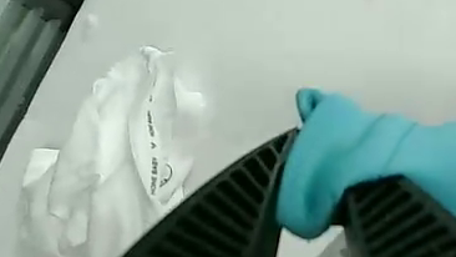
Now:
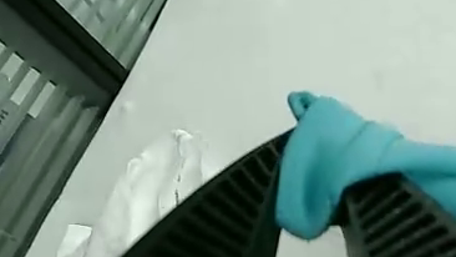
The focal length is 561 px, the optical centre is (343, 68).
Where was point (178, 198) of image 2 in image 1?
[150, 121]
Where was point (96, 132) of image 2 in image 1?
[59, 49]
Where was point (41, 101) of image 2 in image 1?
out of view
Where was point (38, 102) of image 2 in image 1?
out of view
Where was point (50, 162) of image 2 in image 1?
[13, 80]
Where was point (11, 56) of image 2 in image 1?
out of view
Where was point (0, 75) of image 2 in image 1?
out of view
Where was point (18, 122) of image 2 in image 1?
out of view
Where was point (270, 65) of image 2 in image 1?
out of view
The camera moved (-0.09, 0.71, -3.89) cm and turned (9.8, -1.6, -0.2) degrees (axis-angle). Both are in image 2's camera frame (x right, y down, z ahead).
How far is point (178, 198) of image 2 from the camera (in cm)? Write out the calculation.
Same point in image 1: (150, 121)
Lens distortion: small
With the camera's turn undone = (150, 121) rotated by (-9.8, 1.6, 0.2) degrees = (161, 219)
Shift in y = 219 - 198 = 21 px
Pixels from centre = 219 - 68 = 151 px
Depth = (focal length × move down - pixels from centre × move ahead) / shift = (561 × 0.71 - 151 × (-3.89)) / 21 = (398.31 - (-587.39)) / 21 = 985.7 / 21 = 46.9 cm
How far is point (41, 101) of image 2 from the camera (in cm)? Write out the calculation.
Same point in image 1: out of view, so can't triangulate
Depth by eye ≈ 58.0 cm
